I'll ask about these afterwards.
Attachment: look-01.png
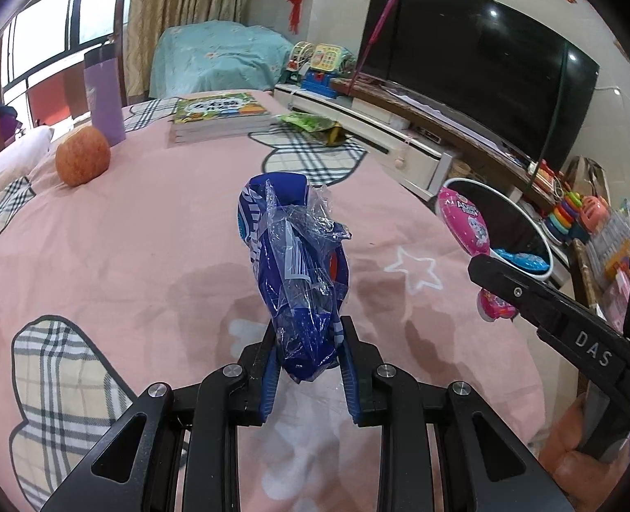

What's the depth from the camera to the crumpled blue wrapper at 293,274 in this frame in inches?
3.8
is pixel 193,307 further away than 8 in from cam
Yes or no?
no
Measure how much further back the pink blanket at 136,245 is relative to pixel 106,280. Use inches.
1.2
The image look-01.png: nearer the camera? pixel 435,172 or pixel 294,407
pixel 294,407
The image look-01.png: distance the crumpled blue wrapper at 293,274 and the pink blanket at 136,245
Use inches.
7.0
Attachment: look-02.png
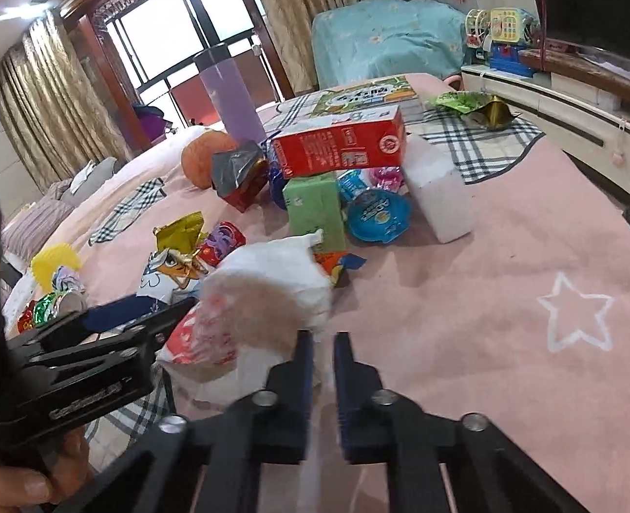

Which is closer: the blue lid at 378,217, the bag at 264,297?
bag
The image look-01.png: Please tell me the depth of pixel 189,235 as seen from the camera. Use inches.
8.1
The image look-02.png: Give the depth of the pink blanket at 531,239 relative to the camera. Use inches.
6.2
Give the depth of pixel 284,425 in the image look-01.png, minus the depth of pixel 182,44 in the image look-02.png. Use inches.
-105.3
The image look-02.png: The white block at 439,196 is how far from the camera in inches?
6.4
